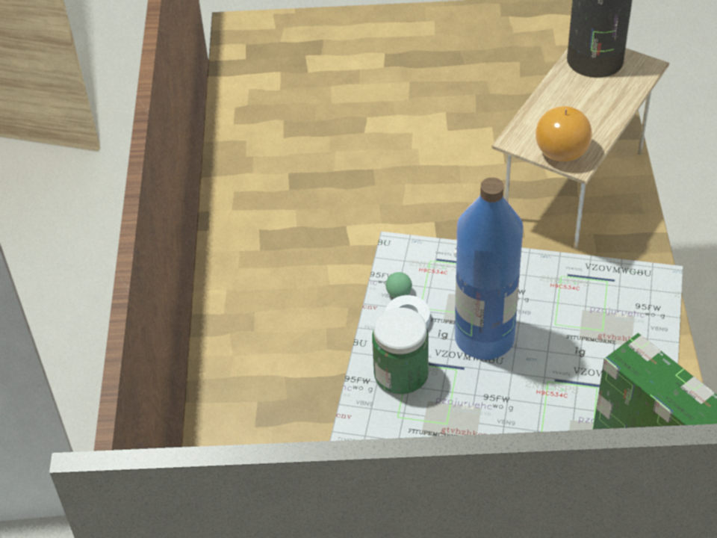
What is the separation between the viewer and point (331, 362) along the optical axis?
1979 mm

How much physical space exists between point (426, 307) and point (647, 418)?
42.7cm

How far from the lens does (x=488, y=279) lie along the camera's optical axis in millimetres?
1836

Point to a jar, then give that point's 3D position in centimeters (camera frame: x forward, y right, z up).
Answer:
[400,350], at (185.7, 5.7, -11.1)

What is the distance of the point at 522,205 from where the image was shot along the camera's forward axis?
216.9cm

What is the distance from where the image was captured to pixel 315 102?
7.701ft

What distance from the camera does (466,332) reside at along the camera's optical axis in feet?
6.36

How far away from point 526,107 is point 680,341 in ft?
1.36

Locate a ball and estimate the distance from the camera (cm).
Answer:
(399,285), 202.1 cm

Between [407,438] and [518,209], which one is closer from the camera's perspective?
[407,438]

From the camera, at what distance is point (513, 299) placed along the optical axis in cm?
189.3

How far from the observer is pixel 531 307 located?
2029mm

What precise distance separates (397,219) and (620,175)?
0.37m

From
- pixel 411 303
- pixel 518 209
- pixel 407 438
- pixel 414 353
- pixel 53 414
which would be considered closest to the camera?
pixel 407 438

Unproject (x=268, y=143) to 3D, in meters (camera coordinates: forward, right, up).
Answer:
(2.285, -0.150, 0.209)

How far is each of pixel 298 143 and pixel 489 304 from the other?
55.7cm

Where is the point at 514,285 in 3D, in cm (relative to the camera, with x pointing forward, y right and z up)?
(187.1, 21.4, -2.2)

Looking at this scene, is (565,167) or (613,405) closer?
(613,405)

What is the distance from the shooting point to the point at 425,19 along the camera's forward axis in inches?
97.76
